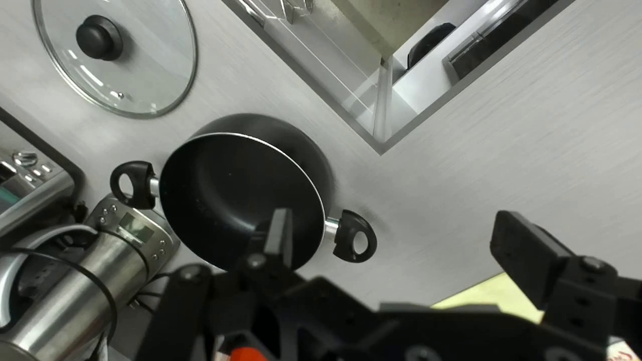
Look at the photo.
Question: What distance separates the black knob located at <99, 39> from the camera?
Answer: Estimated at 47.5 cm.

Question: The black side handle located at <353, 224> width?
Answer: Just about 5.5 cm.

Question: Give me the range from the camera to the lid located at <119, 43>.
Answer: Approximately 49.6 cm.

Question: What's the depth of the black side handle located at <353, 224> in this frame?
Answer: Close to 48.3 cm.

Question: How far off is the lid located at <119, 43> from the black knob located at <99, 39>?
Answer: Looks like 2.6 cm.

